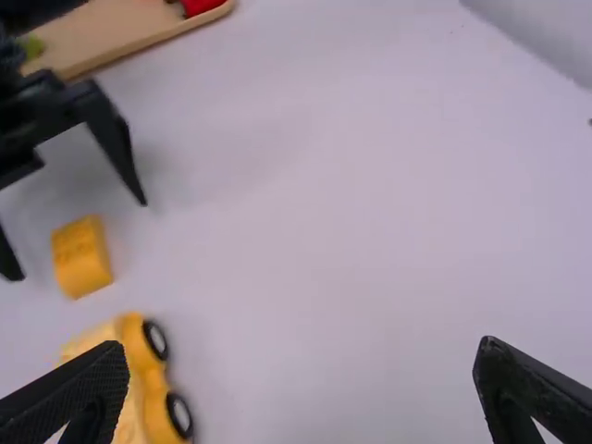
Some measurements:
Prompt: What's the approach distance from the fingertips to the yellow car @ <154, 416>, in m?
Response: ~0.056 m

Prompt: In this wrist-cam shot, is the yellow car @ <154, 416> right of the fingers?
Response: no

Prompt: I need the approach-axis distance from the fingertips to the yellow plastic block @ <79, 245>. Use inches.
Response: ~6.0 in

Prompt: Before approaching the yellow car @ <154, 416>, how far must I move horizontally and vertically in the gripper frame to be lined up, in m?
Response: 0.076 m to the left / 0.100 m down

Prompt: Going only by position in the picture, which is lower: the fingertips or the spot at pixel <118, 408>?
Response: the spot at pixel <118, 408>

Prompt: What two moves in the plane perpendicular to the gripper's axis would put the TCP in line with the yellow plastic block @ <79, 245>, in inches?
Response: 6.1 in to the left / 2.0 in down

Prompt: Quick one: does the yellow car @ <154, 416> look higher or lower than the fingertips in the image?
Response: lower

